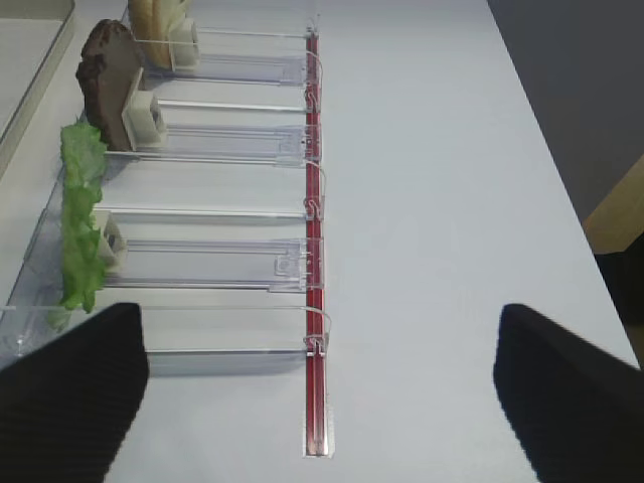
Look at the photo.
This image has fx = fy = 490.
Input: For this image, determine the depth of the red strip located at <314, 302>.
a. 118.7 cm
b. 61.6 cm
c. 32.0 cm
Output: c
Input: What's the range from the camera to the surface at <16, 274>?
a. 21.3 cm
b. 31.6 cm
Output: b
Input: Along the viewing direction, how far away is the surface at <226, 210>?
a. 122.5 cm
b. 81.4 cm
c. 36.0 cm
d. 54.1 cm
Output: c
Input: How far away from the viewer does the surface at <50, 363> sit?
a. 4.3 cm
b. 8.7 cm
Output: b
